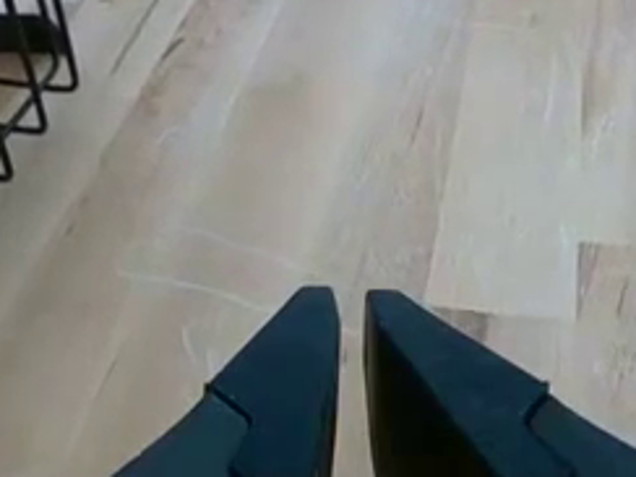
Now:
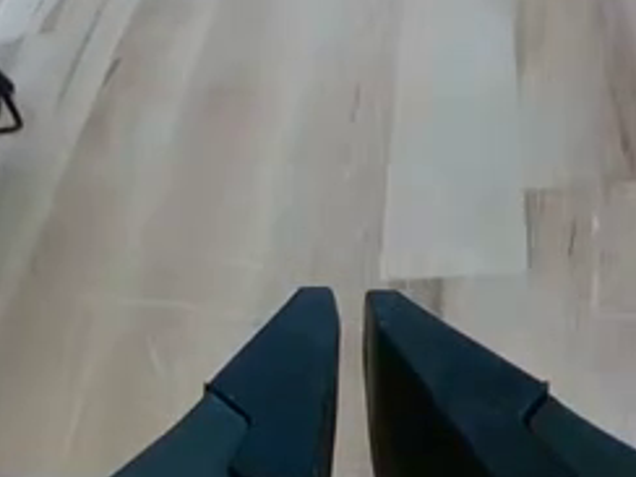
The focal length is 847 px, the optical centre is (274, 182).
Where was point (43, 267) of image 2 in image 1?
[80, 231]
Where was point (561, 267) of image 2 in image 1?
[609, 323]
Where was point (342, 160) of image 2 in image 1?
[398, 179]
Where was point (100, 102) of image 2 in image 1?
[155, 79]
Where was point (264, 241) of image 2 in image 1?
[310, 245]
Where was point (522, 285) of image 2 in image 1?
[568, 334]
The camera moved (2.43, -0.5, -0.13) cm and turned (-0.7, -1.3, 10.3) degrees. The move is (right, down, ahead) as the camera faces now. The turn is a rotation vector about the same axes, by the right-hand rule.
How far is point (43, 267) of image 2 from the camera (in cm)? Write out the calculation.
In image 1: (80, 231)
Lens distortion: small
Corrected for the turn = (80, 231) rotated by (0.7, 1.3, -10.3) degrees = (111, 252)
Disparity in x = 111 - 43 = 68 px
Pixels from centre = 111 - 274 = -163 px
Depth = (focal length * move right - pixels from centre * move ahead) / disparity = (847 * 2.43 - (-163) * (-0.13)) / 68 = (2058.21 - 21.19) / 68 = 2037.02 / 68 = 30.0 cm
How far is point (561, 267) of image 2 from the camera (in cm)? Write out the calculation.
In image 1: (609, 323)
Lens distortion: small
Corrected for the turn = (609, 323) rotated by (0.7, 1.3, -10.3) degrees = (650, 249)
Disparity in x = 650 - 561 = 89 px
Pixels from centre = 650 - 274 = 376 px
Depth = (focal length * move right - pixels from centre * move ahead) / disparity = (847 * 2.43 - 376 * (-0.13)) / 89 = (2058.21 - (-48.88)) / 89 = 2107.09 / 89 = 23.7 cm
